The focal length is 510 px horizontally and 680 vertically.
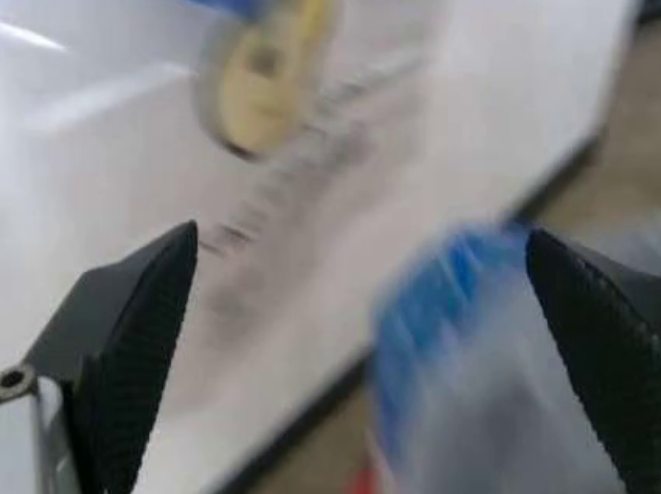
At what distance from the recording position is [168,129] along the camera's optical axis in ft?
0.858

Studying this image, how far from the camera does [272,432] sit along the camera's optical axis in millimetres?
559

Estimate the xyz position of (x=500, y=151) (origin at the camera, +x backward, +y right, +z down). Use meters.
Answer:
(-0.588, 0.195, -0.083)

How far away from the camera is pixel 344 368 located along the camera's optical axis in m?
0.597

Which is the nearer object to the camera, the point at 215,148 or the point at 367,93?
the point at 215,148

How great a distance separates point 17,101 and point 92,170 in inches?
1.55

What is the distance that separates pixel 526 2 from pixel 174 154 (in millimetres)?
366

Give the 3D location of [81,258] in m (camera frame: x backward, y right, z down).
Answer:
(-0.274, -0.137, 0.005)

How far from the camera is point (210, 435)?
485 mm

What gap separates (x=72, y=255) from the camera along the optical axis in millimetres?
292

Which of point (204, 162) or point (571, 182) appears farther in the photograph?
point (571, 182)

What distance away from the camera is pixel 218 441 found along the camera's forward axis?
49.7 centimetres

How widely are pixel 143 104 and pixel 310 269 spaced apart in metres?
0.226

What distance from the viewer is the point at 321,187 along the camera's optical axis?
396mm

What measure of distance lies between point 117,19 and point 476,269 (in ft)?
0.631

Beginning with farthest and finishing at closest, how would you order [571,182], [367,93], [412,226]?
[571,182]
[412,226]
[367,93]

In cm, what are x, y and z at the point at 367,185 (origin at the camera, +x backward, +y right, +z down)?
(-45.4, 3.3, -4.1)

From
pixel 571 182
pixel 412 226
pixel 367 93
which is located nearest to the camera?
pixel 367 93

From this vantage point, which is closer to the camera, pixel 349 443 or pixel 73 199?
pixel 73 199

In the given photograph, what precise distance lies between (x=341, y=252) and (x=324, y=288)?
33 mm

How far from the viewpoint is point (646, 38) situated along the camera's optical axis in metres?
0.925

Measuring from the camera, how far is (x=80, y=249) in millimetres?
269

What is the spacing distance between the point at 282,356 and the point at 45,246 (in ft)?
0.850
